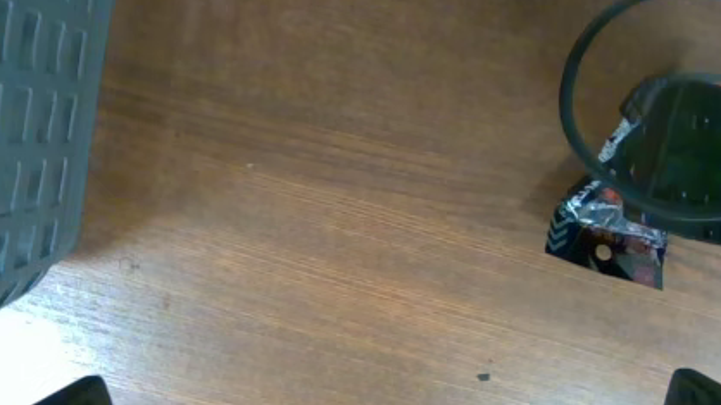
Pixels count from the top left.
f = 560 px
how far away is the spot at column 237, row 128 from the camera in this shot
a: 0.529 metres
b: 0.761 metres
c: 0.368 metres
c: 0.368 metres
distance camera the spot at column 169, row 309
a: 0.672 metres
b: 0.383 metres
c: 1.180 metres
b: 0.383 metres
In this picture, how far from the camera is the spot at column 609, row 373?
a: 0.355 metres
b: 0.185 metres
a: 0.355 metres
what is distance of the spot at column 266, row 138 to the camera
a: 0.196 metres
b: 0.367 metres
b: 0.367 metres
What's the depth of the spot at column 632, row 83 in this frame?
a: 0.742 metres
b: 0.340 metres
b: 0.340 metres
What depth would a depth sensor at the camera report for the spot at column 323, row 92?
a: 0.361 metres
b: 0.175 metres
a: 0.361 metres
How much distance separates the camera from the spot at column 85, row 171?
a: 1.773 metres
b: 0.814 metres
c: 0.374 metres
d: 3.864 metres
c: 0.374 metres
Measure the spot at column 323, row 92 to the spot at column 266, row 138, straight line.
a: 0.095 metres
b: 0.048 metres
b: 0.048 metres
